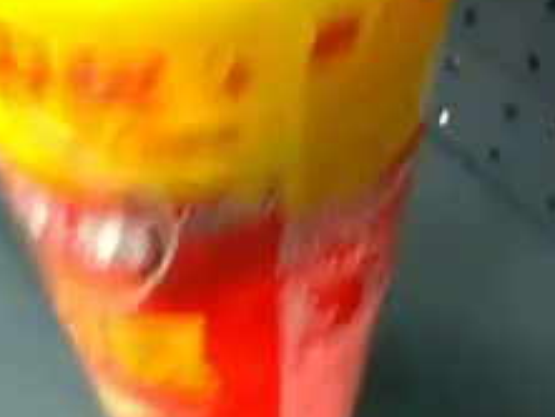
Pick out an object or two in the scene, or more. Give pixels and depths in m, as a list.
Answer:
- can (217,184): 0.092 m

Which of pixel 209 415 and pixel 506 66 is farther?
pixel 506 66

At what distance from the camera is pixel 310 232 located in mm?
109

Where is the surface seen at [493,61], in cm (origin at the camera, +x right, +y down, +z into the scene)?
(6.7, -4.6, 26.5)

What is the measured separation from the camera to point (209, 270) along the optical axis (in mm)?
109

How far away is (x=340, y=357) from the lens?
0.156m

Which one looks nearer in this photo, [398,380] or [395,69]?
[395,69]

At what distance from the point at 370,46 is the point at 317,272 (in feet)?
0.146

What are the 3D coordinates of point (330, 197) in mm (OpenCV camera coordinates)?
(6, -1, 104)

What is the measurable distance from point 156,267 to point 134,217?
1.2 cm

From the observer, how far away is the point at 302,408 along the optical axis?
0.546 feet

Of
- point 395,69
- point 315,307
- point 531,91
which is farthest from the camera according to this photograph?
point 531,91

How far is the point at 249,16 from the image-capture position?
0.071 metres

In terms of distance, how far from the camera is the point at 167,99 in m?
0.078

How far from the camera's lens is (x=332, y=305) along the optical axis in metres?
0.132

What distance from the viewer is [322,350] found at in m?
0.147

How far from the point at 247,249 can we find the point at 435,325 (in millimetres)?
179
